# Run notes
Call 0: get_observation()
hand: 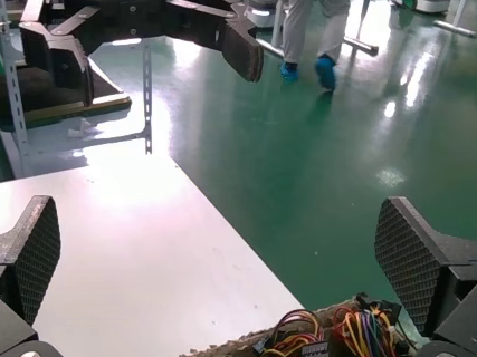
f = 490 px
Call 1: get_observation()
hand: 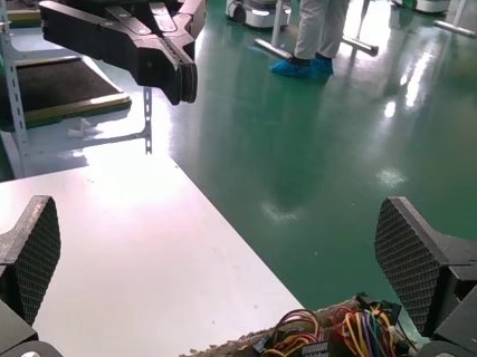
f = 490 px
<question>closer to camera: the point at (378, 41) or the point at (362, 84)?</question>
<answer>point at (362, 84)</answer>
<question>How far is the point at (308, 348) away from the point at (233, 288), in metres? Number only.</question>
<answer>0.44</answer>
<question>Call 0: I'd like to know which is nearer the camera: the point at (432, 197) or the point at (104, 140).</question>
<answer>point at (104, 140)</answer>
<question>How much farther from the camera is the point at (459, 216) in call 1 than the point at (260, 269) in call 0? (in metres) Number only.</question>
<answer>1.36</answer>
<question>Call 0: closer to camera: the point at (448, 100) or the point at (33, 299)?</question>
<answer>point at (33, 299)</answer>
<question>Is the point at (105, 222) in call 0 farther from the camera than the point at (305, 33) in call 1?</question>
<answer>no</answer>
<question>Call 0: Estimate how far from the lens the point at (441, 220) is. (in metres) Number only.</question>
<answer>2.16</answer>
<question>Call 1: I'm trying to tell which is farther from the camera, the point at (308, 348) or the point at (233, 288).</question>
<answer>point at (233, 288)</answer>
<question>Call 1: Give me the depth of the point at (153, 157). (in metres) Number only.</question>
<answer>1.13</answer>
